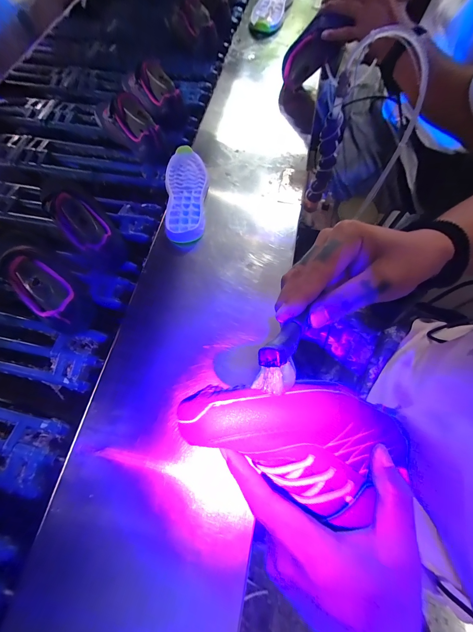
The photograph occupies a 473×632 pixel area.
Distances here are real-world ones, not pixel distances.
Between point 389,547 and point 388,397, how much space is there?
0.678 feet

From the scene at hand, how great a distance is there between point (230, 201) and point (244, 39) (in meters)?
0.569

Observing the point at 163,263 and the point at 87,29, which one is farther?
the point at 87,29

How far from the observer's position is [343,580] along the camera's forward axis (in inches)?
6.50

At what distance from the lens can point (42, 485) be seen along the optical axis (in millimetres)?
350

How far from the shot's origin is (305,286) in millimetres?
194

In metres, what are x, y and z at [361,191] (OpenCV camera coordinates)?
(0.302, -0.306, 0.652)

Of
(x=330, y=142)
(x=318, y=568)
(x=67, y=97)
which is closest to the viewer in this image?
(x=318, y=568)

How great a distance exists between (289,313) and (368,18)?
659 millimetres

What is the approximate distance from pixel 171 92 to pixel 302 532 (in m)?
0.723

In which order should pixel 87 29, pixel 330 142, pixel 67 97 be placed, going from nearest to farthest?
pixel 330 142, pixel 67 97, pixel 87 29

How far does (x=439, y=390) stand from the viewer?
0.908 ft

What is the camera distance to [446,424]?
0.252m

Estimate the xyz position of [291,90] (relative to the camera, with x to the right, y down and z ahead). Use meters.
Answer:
(0.121, -0.509, 0.587)

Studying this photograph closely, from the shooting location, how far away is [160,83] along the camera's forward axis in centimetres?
53.3

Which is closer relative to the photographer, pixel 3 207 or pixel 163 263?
pixel 163 263

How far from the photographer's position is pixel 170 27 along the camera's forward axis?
73.7 cm

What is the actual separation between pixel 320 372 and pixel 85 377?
0.376 m

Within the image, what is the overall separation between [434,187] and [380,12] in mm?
381

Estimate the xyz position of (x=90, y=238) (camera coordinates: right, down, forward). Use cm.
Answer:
(-23.2, -12.3, 40.3)

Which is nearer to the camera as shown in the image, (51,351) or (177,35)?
(51,351)

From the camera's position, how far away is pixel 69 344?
414 millimetres

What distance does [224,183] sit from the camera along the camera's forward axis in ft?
1.652
